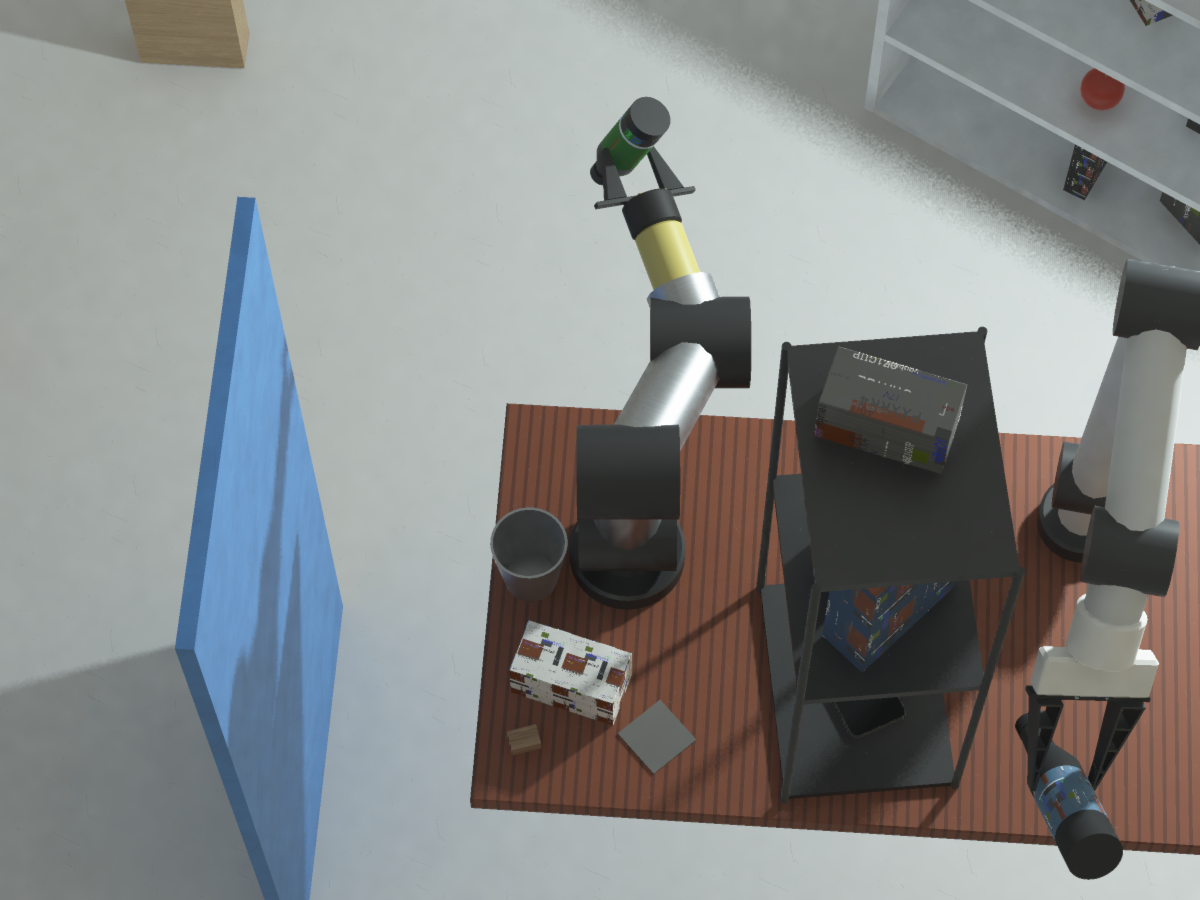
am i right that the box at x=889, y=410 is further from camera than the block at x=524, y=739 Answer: No
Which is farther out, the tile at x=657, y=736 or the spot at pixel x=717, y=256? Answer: The spot at pixel x=717, y=256
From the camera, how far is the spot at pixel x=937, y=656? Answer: 3.23 meters
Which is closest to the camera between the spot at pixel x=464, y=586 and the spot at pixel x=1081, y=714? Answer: The spot at pixel x=1081, y=714
